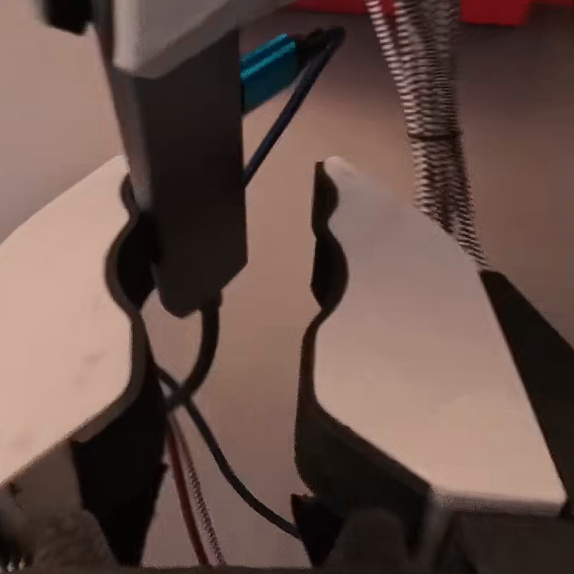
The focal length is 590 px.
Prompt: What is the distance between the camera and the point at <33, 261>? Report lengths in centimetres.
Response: I'd say 9.2 cm.

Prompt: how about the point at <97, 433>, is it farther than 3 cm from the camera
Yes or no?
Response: yes

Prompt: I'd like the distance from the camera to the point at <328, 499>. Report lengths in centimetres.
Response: Estimated at 8.1 cm.

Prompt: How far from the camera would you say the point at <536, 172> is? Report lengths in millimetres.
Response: Looks like 288 mm.

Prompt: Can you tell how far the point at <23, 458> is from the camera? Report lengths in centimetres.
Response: Estimated at 6.7 cm.

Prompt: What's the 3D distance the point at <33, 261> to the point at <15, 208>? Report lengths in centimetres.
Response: About 29.8 cm apart.

